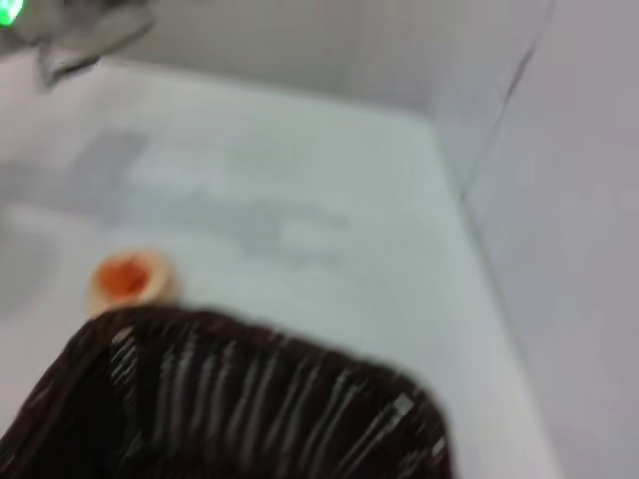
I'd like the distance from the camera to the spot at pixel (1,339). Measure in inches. about 16.5 in
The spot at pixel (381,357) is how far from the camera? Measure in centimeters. about 47.7 cm
